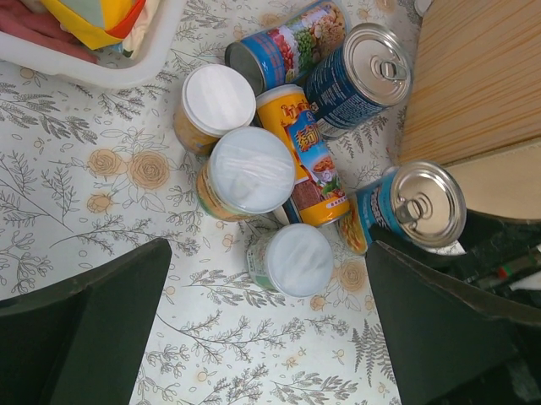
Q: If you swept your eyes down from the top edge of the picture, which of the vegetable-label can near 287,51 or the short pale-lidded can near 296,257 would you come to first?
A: the vegetable-label can
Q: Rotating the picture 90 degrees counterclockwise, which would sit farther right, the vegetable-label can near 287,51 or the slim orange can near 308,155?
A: the slim orange can
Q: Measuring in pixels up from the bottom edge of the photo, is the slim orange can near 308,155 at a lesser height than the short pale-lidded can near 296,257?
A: no
